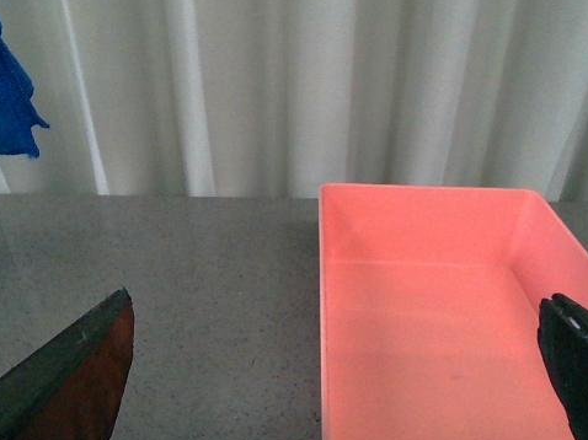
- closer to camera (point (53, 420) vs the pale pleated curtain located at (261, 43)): Point (53, 420)
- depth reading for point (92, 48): 62.1 cm
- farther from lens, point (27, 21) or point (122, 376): Point (27, 21)
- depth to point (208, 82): 64.1 cm
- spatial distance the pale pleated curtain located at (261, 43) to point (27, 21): 31.5 cm
